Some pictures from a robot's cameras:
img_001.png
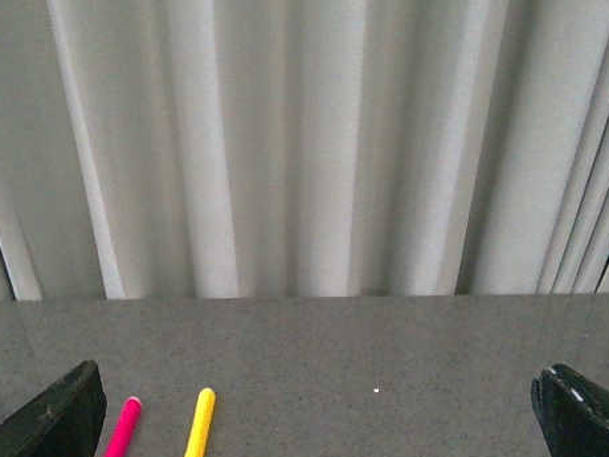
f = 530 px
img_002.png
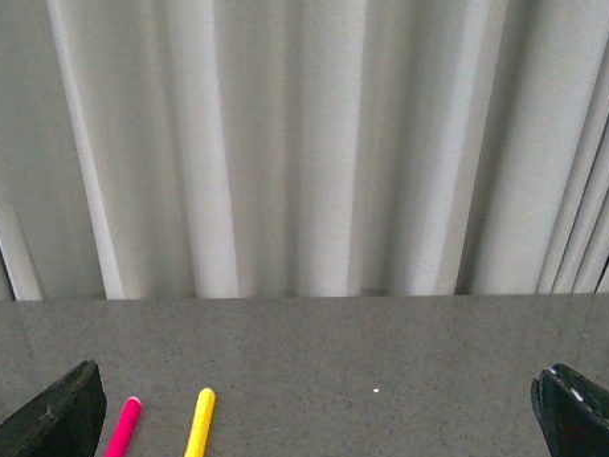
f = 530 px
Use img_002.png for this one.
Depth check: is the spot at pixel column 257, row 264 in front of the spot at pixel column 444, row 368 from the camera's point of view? No
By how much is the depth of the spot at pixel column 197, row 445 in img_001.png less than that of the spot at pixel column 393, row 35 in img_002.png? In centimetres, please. 15.1 cm
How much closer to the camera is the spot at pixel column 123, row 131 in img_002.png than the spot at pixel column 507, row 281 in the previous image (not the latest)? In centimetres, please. 8.8 cm
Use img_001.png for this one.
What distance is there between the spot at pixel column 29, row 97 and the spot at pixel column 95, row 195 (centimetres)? 12.8 cm
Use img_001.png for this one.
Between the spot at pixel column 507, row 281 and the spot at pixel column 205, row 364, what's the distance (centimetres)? 38.4 cm
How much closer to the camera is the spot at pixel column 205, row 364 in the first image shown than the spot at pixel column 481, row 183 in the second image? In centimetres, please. 11.1 cm
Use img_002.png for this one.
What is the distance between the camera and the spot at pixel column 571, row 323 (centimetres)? 61.2 cm
